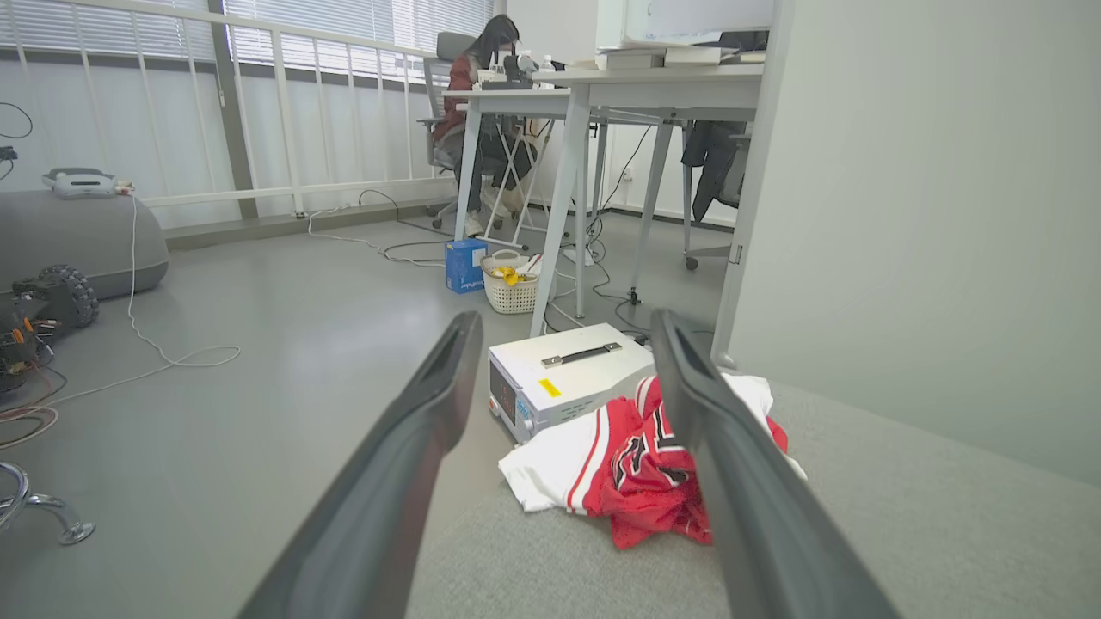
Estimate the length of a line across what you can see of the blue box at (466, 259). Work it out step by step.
Real size ≈ 19.2 cm
Endpoints: (466, 239), (466, 292)
Size in pixels = 292 - 239 = 53 px
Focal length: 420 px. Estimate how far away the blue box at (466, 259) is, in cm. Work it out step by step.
Distance = focal length · real size / size in pixels = 420 · 19.2 / 53 = 152.2 cm
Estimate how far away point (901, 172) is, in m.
0.516
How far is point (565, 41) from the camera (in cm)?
259.6
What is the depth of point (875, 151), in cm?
52.9
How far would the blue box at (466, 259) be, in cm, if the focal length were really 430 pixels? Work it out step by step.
Distance = focal length · real size / size in pixels = 430 · 19.2 / 53 = 155.8 cm
